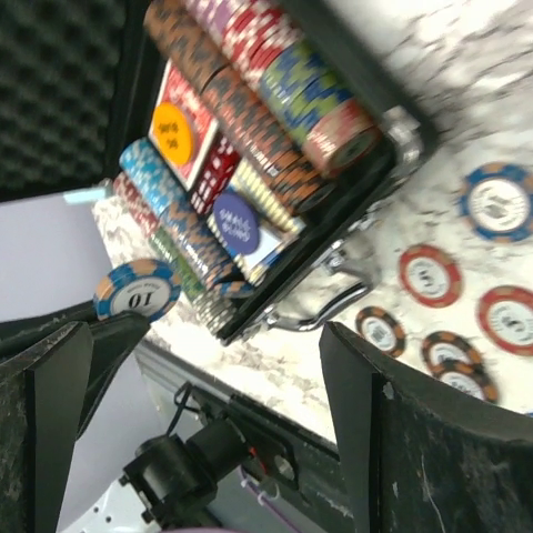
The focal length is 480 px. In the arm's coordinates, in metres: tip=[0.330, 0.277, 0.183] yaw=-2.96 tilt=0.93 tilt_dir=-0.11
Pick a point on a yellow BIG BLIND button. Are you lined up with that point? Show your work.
Yellow BIG BLIND button: pixel (171, 124)
Going straight down, the gripper lands at: (487, 179)
Offset right in the image ≈ -0.223 m
Offset up in the image ≈ -0.027 m, after correcting for the viewing angle (in raw pixels, the point is above the landing spot)
Image right, in the arm's axes = (cos(yaw), sin(yaw)) = (cos(-2.96), sin(-2.96)) = (-0.984, -0.181)
Image up, in the arm's axes = (-sin(yaw), cos(yaw)) = (0.181, -0.984)
Move = offset right * image right + offset up * image up = -0.223 * (-0.984, -0.181) + (-0.027) * (0.181, -0.984) = (0.215, 0.067) m
Target = tip + move = (0.330, 0.277) + (0.215, 0.067) = (0.545, 0.344) m
Length of the move = sqrt(0.215^2 + 0.067^2) = 0.225 m
Lined up (within 0.02 m)? 0.225 >= 0.02, so no
